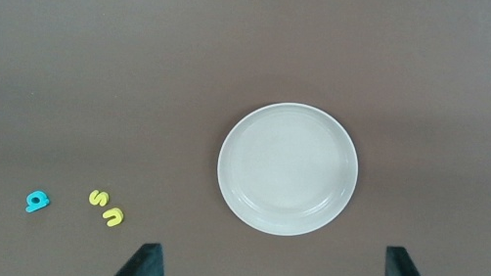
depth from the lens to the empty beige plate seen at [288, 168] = 557 millimeters
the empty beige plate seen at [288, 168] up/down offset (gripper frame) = down by 61 millimeters
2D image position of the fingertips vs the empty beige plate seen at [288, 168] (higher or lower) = lower
